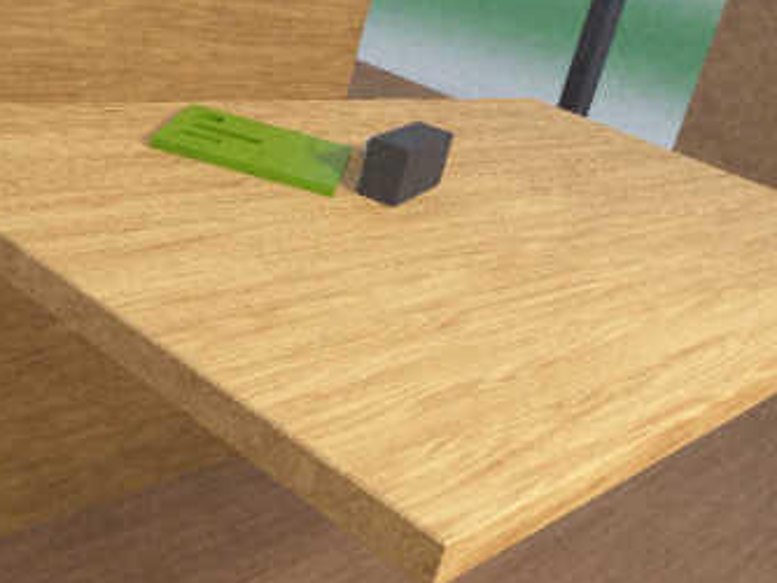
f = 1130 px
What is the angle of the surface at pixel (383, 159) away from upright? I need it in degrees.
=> 0
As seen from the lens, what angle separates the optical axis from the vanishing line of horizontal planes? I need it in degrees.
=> 21
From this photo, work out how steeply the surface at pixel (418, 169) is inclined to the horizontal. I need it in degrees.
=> 90
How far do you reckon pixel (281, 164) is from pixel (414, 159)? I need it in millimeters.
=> 120
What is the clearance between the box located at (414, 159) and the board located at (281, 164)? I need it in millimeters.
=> 18
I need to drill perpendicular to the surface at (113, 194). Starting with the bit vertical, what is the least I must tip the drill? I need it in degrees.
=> 0
